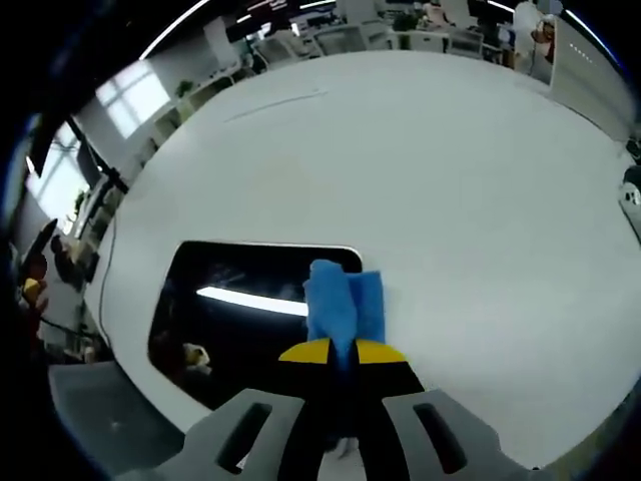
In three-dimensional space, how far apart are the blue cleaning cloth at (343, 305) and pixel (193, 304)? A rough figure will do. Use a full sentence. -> The distance from the blue cleaning cloth at (343, 305) to pixel (193, 304) is 16 cm.
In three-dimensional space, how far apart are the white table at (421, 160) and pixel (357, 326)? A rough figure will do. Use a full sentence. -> The distance from the white table at (421, 160) to pixel (357, 326) is 18 cm.
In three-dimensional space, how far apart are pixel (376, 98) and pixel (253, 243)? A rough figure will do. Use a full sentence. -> The distance from pixel (376, 98) to pixel (253, 243) is 32 cm.
